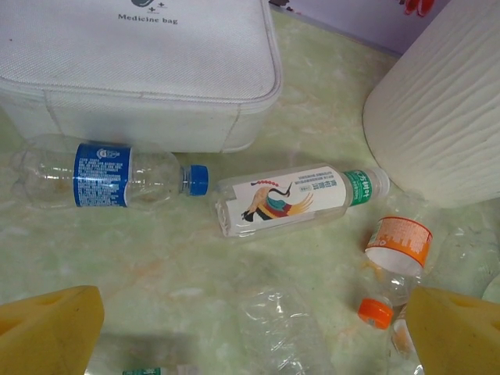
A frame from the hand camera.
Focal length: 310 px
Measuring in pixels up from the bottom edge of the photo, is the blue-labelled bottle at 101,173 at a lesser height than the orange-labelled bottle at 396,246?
no
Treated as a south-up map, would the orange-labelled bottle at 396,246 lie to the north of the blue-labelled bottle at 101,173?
yes
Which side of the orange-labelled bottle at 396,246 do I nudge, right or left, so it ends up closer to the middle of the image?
right
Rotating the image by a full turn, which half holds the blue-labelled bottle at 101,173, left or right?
left
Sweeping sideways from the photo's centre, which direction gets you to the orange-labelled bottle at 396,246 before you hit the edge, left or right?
right
